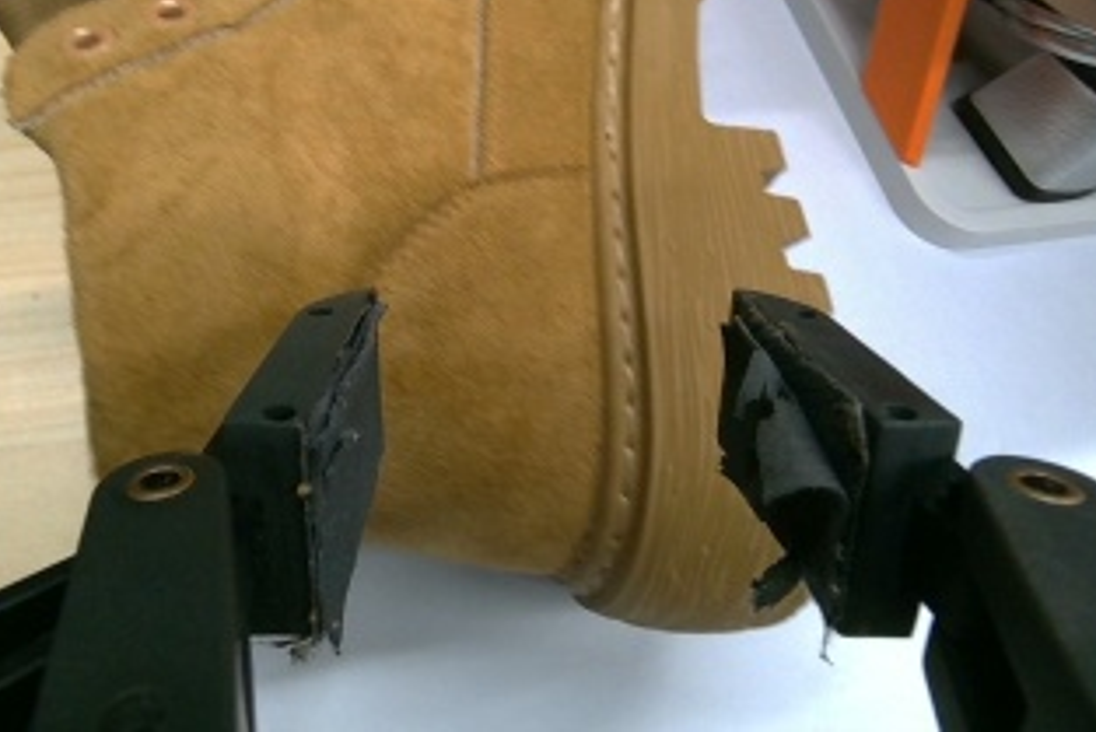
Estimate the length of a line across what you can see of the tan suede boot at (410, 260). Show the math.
True span ≈ 13.0 cm
Opposite edges: (71, 260), (782, 260)
Span in the image = 782 - 71 = 711 px
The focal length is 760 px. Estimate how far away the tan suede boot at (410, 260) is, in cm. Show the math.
Depth = focal length · true span / span in the image = 760 · 13.0 / 711 = 13.9 cm
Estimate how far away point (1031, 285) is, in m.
0.279
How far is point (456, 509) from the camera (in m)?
0.141
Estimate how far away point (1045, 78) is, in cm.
26.6
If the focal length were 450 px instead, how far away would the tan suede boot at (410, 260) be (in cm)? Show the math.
Depth = focal length · true span / span in the image = 450 · 13.0 / 711 = 8.2 cm
